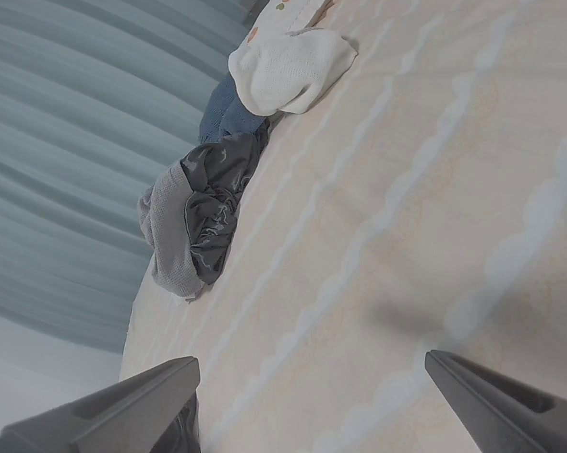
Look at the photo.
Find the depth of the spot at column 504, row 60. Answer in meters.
I'd say 0.099 meters.

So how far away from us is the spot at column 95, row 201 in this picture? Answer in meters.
Maybe 1.466 meters.

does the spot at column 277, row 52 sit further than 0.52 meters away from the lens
No.

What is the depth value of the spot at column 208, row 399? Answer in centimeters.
Maybe 24.8 centimeters.

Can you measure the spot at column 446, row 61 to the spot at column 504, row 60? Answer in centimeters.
~5.0 centimeters

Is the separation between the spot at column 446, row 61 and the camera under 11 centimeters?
No.

